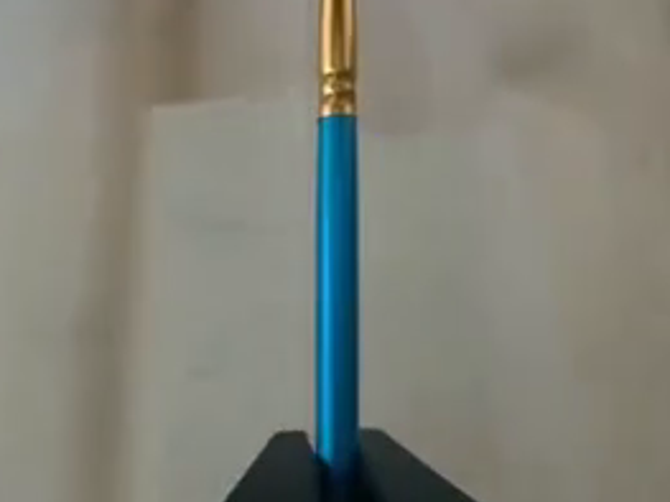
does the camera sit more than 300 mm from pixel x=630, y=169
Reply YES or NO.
NO.

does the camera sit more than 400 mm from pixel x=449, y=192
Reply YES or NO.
NO.

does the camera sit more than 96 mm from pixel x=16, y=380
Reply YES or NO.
YES.

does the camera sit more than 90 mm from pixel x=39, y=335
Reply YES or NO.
YES.

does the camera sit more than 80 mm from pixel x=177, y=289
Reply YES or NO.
YES.

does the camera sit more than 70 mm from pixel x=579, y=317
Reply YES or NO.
YES.

